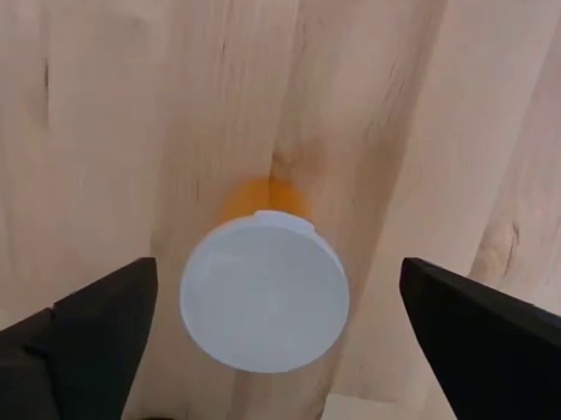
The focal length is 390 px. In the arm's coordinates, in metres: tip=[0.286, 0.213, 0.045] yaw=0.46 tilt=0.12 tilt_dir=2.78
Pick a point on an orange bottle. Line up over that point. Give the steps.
Orange bottle: at (264, 287)
Where the gripper would land: (284, 271)
Gap right in the picture ≈ -0.005 m
Gap up in the picture ≈ 0.000 m
Picture right, in the arm's axes = (cos(yaw), sin(yaw)) = (cos(0.46), sin(0.46)) = (0.896, 0.444)
Picture up, in the arm's axes = (-sin(yaw), cos(yaw)) = (-0.444, 0.896)
Move = gap right * picture right + gap up * picture up = -0.005 * (0.896, 0.444) + 0.000 * (-0.444, 0.896) = (-0.004, -0.002) m
Target = tip + move = (0.286, 0.213) + (-0.004, -0.002) = (0.282, 0.211) m
Length of the move = sqrt((-0.004)^2 + (-0.002)^2) = 0.004 m
Lined up to begin with (within 0.02 m)? 0.004 < 0.02, so yes
